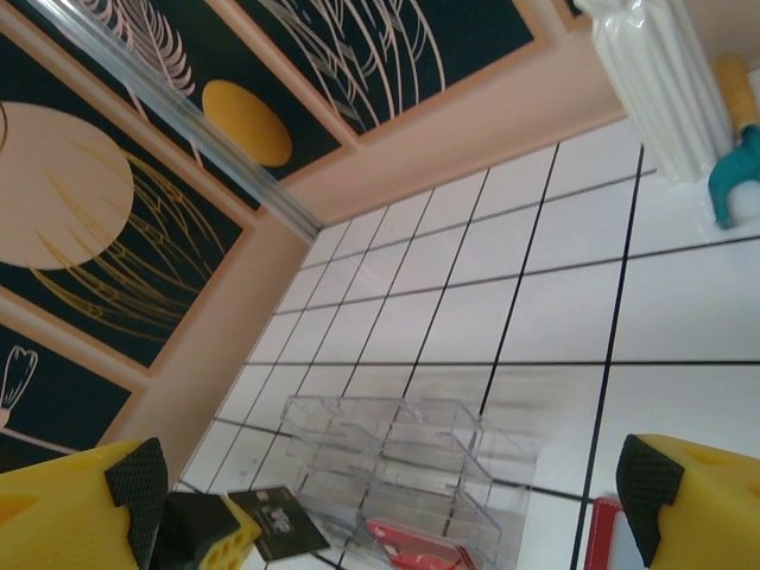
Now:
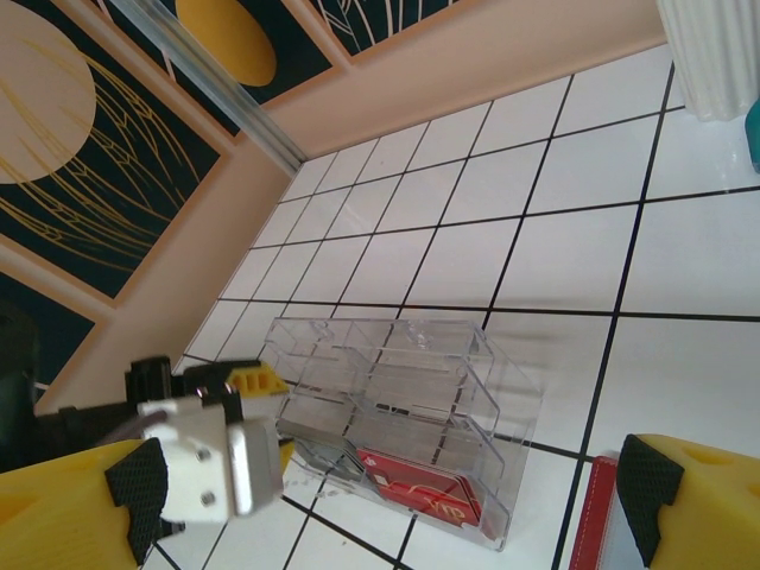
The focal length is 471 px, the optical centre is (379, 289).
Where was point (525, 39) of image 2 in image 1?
[513, 114]
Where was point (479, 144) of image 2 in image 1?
[478, 209]
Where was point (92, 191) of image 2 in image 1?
[129, 270]
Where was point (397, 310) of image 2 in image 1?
[411, 369]
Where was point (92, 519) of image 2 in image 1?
on the gripper
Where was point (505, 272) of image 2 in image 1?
[507, 328]
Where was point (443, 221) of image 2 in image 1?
[450, 282]
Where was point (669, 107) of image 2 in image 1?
[643, 171]
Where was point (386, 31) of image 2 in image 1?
[388, 114]
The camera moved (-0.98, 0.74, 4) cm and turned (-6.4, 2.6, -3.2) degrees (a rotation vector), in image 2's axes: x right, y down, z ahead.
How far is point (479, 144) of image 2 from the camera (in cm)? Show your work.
Match in image 1: (478, 209)
Lens distortion: small
Without the rotation = (478, 209) rotated by (6.4, -2.6, 3.2) degrees = (464, 160)
Shift in y = 160 - 144 = 16 px
Pixels from centre = 160 - 289 = -129 px
Depth = (focal length * move down - pixels from centre * move ahead) / shift = (471 * 0.74 - (-129) * 4) / 16 = (348.54 - (-516)) / 16 = 864.54 / 16 = 54.0 cm
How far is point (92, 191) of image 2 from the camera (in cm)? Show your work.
Match in image 1: (129, 270)
Lens distortion: small
Without the rotation = (129, 270) rotated by (6.4, -2.6, 3.2) degrees = (101, 200)
Shift in x = 101 - 92 = 9 px, too small to triangulate
Depth by eye ~ 69.6 cm
